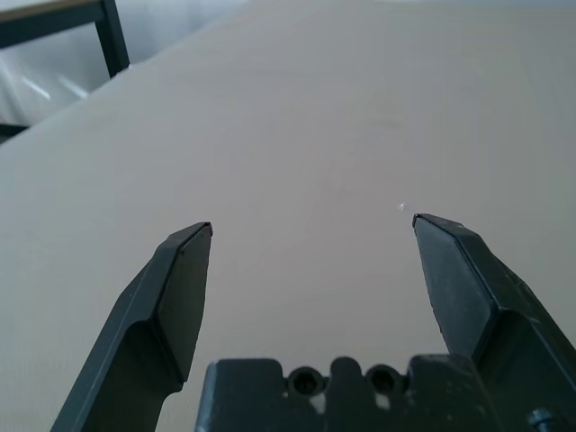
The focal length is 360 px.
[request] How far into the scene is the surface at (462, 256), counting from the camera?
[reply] About 3.5 inches from the camera.
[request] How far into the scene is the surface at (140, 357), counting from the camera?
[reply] About 3.1 inches from the camera.
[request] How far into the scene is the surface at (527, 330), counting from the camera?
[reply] About 2.8 inches from the camera.
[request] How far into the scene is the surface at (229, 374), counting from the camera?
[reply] About 2.4 inches from the camera.
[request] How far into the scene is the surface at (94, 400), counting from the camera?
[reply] About 2.4 inches from the camera.
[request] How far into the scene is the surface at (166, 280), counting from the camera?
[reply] About 3.5 inches from the camera.
